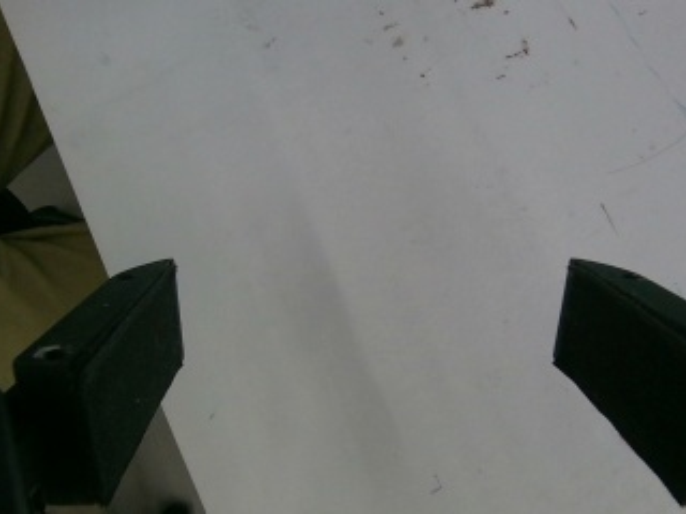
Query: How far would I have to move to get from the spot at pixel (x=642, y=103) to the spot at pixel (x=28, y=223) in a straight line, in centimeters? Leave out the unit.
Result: 53.7
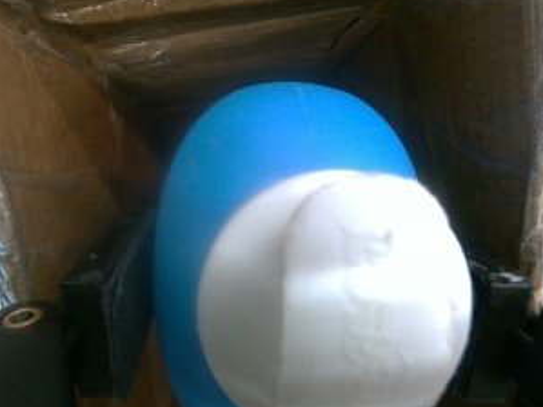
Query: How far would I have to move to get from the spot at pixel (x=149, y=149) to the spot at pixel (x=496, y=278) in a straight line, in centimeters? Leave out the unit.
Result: 15.0
